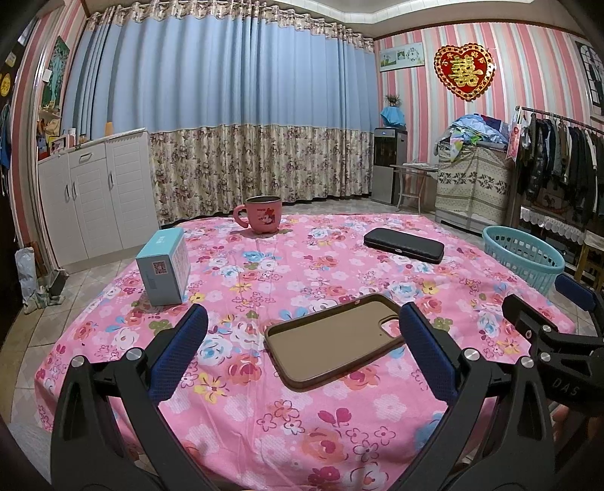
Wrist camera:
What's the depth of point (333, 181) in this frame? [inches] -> 117 inches
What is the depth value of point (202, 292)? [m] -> 0.29 metres
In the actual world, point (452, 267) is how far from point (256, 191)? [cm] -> 238 centimetres
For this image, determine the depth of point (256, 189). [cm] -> 250 centimetres
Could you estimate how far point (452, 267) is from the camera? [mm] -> 333 millimetres
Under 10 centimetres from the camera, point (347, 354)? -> no
